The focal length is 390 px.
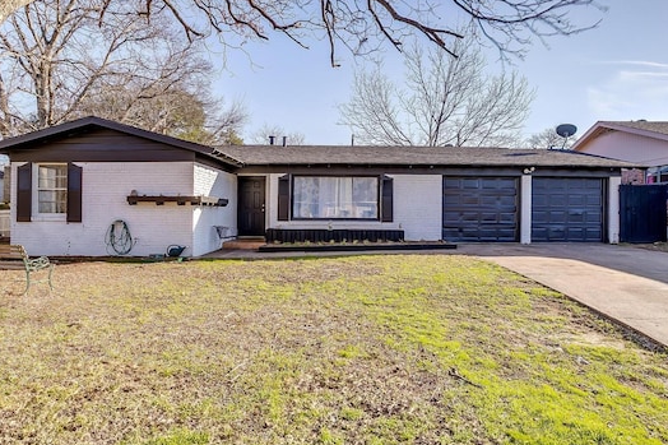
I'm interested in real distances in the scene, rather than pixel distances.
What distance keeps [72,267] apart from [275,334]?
671 centimetres

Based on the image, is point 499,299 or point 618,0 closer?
point 618,0

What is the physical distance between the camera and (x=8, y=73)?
16297 mm

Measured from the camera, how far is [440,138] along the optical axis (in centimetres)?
2540

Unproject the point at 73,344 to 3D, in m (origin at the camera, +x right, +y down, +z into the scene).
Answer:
(-2.54, 1.19, 3.92)

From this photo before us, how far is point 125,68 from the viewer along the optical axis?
56.8 feet

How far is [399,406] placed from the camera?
8.98ft

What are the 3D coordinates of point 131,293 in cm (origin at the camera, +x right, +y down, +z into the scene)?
(-307, 108, 607)

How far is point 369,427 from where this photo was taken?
97.8 inches

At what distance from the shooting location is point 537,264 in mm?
8292

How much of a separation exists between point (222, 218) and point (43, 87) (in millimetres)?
11225

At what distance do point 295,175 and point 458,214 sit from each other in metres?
5.54

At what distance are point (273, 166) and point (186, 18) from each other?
4672 millimetres

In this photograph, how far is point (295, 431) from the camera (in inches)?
96.2

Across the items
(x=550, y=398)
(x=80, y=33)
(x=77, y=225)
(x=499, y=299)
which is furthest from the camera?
(x=80, y=33)

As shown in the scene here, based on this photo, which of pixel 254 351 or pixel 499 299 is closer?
pixel 254 351

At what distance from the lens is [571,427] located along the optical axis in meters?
2.42

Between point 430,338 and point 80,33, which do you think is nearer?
point 430,338

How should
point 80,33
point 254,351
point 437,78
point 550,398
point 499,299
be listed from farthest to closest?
point 437,78 → point 80,33 → point 499,299 → point 254,351 → point 550,398

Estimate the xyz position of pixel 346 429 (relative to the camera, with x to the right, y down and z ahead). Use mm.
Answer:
(80, 1286, 2472)

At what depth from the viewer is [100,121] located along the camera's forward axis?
365 inches

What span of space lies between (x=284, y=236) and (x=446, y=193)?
5.48 metres

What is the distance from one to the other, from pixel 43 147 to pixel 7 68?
32.8 ft
